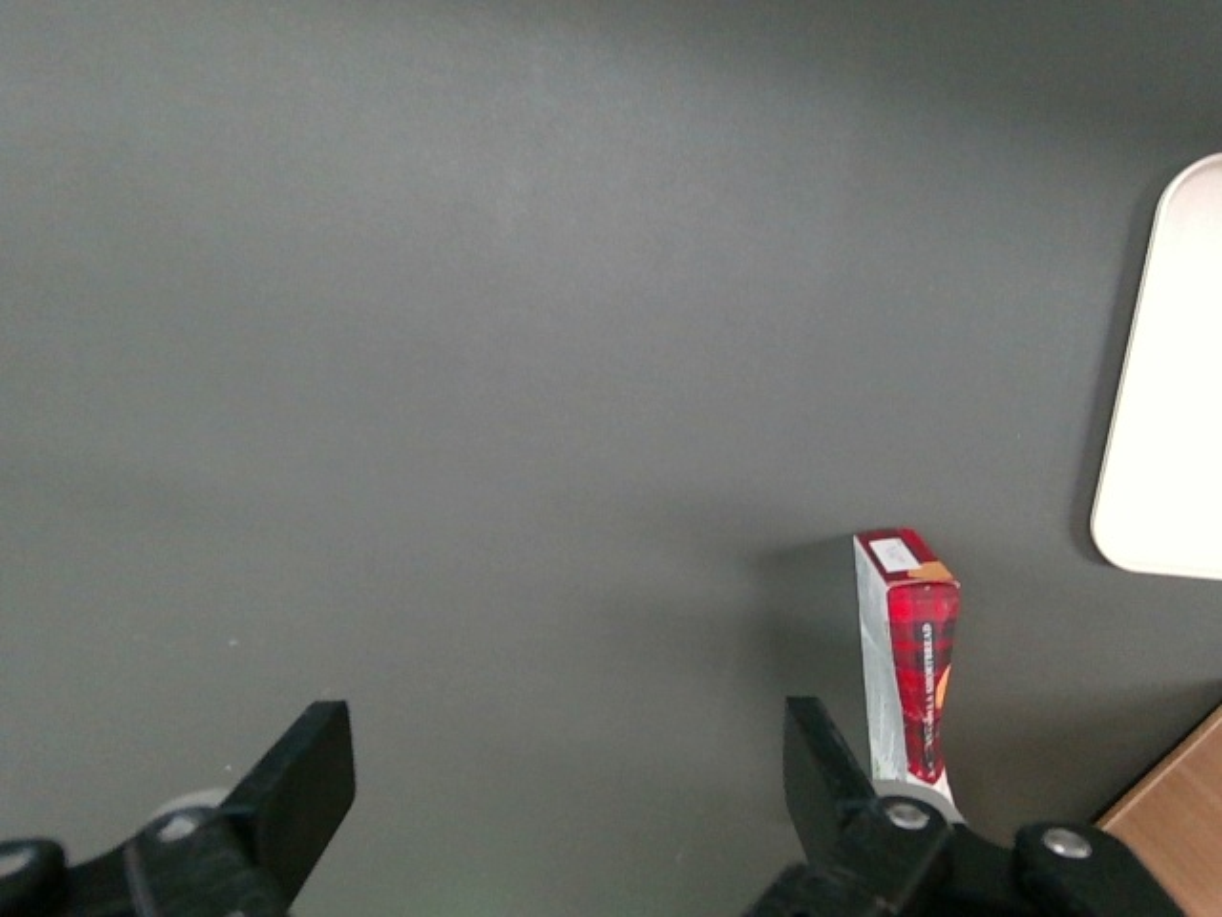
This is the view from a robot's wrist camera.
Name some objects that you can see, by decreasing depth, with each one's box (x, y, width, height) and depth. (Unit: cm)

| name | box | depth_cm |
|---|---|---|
| white tray | [1092, 155, 130, 424] | 49.5 |
| red plaid box | [853, 529, 107, 268] | 42.2 |

